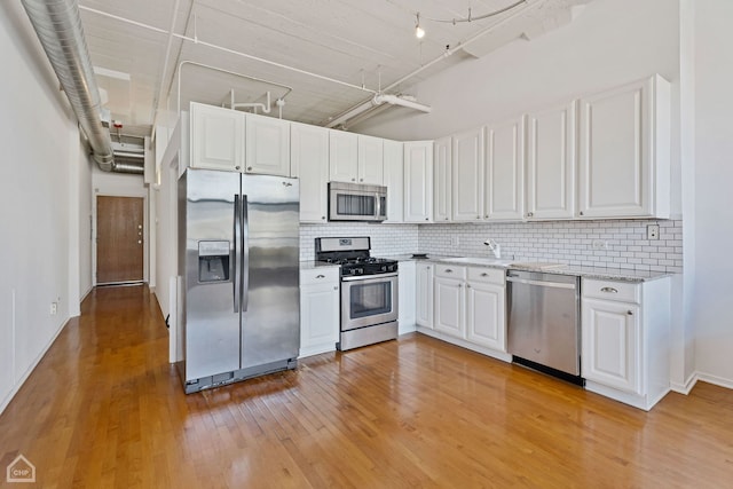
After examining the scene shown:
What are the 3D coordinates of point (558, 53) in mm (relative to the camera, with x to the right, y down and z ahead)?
(1877, -1872, 3488)

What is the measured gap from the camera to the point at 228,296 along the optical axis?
119 inches

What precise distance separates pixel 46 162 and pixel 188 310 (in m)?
2.80

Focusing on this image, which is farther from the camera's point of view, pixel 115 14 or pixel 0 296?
pixel 115 14

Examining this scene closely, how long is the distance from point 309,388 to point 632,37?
398cm

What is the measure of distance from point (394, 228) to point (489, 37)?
2.53 metres

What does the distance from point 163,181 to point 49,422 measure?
416 cm

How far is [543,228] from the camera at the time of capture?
3.73 m

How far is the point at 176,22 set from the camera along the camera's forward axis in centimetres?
341

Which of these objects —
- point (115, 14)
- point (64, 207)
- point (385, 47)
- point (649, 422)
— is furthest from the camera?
point (64, 207)

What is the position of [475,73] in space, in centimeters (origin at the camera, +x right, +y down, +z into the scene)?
(131, -205, 427)

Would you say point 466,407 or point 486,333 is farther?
point 486,333

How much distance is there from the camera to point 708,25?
2.89 m

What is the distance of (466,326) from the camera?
3.78 metres

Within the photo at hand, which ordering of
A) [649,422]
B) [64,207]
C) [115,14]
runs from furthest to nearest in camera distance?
[64,207]
[115,14]
[649,422]

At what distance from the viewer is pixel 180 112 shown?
135 inches

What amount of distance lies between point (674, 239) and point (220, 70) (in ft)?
16.4

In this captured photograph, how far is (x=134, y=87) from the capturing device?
16.0 ft

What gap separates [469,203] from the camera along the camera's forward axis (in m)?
4.09

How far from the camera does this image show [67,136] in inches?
199

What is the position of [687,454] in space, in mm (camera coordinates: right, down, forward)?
(1848, 1206, 2051)

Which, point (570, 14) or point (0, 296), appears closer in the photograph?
point (0, 296)

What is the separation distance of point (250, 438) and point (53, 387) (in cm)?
197
